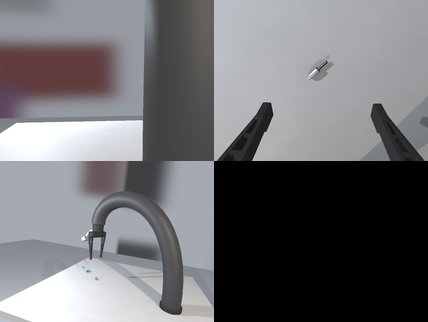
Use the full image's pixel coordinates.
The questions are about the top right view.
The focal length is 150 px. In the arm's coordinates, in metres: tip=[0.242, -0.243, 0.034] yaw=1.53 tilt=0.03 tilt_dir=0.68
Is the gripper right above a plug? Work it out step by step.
Plug: pixel (315, 71)
Spot straight below the gripper: (320, 55)
Gap right in the image ≈ -0.007 m
Gap up in the image ≈ -0.022 m
Image right, in the arm's axes = (cos(yaw), sin(yaw)) = (cos(1.53), sin(1.53)) = (0.041, 0.999)
Image up, in the arm's axes = (-sin(yaw), cos(yaw)) = (-0.999, 0.041)
Move = gap right × image right + gap up × image up = -0.007 × (0.041, 0.999) + (-0.022) × (-0.999, 0.041) = (0.022, -0.008) m
New position = tip + move = (0.242, -0.243) + (0.022, -0.008) = (0.264, -0.251) m
Length of the move = √(0.022² + (-0.008)²) = 0.023 m
Lined up (within 0.02 m)? 0.023 ≥ 0.02, so no
